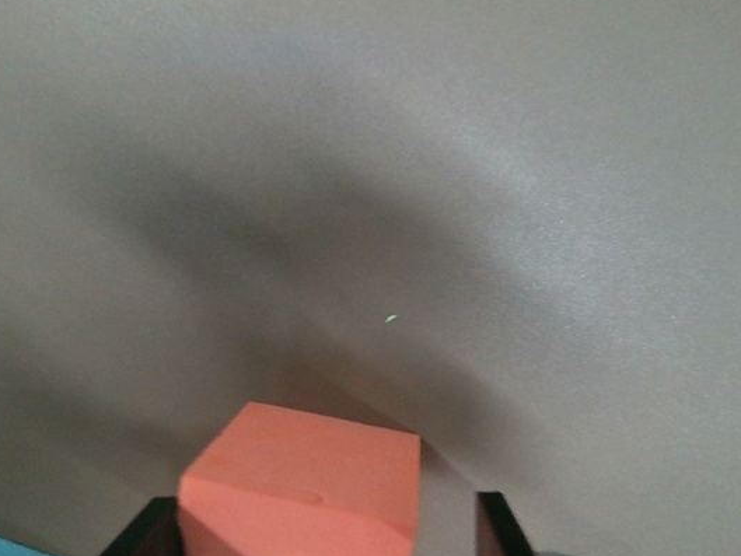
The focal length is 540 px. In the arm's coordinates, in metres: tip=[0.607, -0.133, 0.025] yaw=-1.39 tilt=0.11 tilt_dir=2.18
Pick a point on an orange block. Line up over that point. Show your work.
Orange block: at (299, 503)
Spot straight below the gripper: (330, 503)
Error right in the image ≈ -0.002 m
Error up in the image ≈ 0.017 m
Image right, in the arm's axes = (cos(yaw), sin(yaw)) = (cos(-1.39), sin(-1.39)) = (0.180, -0.984)
Image up, in the arm's axes = (-sin(yaw), cos(yaw)) = (0.984, 0.180)
Move = error right · image right + error up · image up = -0.002 · (0.180, -0.984) + 0.017 · (0.984, 0.180) = (0.016, 0.005) m
Target = tip + move = (0.607, -0.133) + (0.016, 0.005) = (0.623, -0.128) m
Distance to move = √(0.016² + 0.005²) = 0.017 m
Lined up before the move (within 0.02 m)? 0.017 < 0.02, so yes
